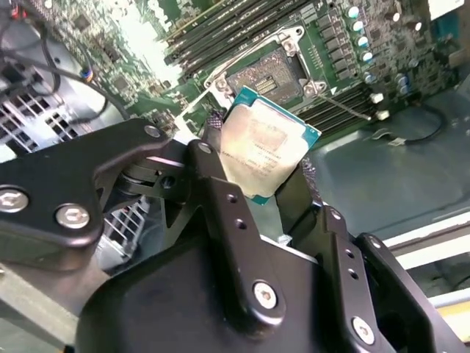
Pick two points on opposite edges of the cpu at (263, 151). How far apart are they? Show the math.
Real span ≈ 4.3 cm
Endpoints: (222, 126), (293, 170)
Apparent span = sqrt((293 - 222)^2 + (170 - 126)^2) = 84 px
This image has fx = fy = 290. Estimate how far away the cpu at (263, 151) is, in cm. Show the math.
Distance = focal length * real span / apparent span = 290 * 4.3 / 84 = 14.8 cm
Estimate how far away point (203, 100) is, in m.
0.292
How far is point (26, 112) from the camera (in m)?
0.274
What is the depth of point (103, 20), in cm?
25.3
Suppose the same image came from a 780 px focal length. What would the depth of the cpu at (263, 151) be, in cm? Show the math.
Distance = focal length * real span / apparent span = 780 * 4.3 / 84 = 39.9 cm
